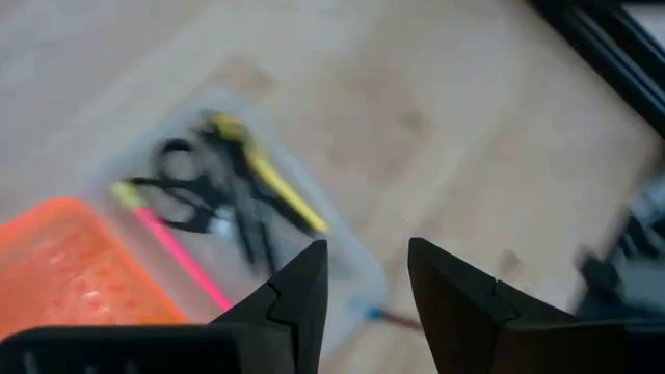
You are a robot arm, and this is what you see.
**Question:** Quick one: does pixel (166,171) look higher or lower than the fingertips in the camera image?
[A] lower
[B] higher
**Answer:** [B]

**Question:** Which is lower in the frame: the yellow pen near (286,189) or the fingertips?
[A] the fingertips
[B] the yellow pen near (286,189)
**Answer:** [A]

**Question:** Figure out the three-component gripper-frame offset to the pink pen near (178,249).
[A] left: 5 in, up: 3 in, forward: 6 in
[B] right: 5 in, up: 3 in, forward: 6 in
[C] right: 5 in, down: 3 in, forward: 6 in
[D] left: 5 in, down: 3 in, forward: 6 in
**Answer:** [D]

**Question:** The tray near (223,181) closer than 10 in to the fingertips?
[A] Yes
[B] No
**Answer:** [A]

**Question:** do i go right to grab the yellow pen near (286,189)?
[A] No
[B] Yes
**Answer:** [A]

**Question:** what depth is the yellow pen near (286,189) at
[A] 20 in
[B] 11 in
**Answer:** [B]

